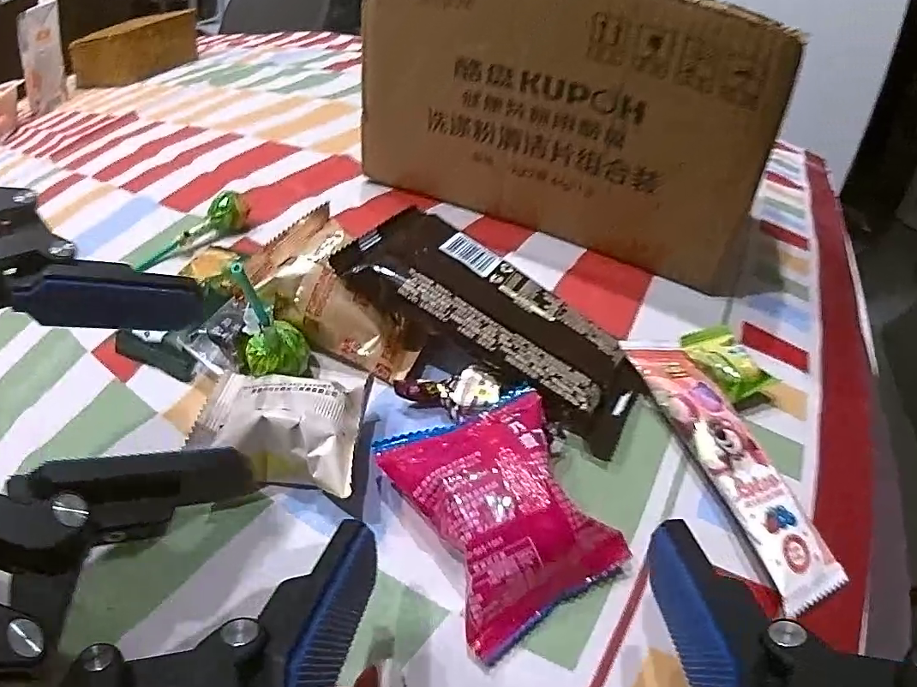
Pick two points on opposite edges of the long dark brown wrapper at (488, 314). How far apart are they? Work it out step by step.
Real size ≈ 12.5 cm
Opposite edges: (370, 232), (627, 411)
Size in the image = √((627 − 370)² + (411 − 232)²) = 313 px
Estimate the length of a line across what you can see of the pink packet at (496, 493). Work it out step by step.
Real size ≈ 6.3 cm
Opposite edges: (462, 423), (553, 608)
Size in the image = √((553 − 462)² + (608 − 423)²) = 206 px
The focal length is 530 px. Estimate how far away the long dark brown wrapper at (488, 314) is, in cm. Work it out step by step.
Depth = focal length × real size ÷ size in the image = 530 × 12.5 ÷ 313 = 21.2 cm
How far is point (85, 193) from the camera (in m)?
0.300
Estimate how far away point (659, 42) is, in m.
0.192
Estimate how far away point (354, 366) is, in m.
0.209
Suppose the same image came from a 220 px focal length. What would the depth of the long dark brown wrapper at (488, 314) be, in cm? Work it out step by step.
Depth = focal length × real size ÷ size in the image = 220 × 12.5 ÷ 313 = 8.8 cm
